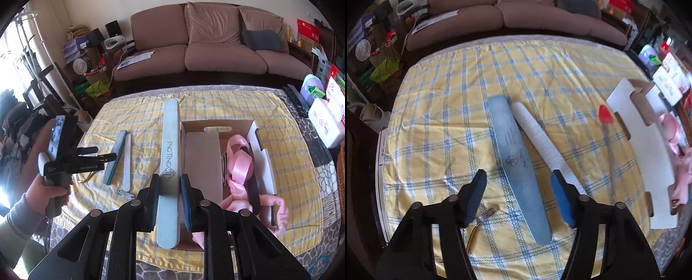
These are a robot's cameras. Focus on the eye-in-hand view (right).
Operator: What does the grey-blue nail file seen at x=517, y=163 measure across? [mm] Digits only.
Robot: 29
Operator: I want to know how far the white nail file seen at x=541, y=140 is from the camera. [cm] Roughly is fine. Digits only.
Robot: 15
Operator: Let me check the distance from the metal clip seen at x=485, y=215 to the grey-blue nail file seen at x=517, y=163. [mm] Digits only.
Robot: 63
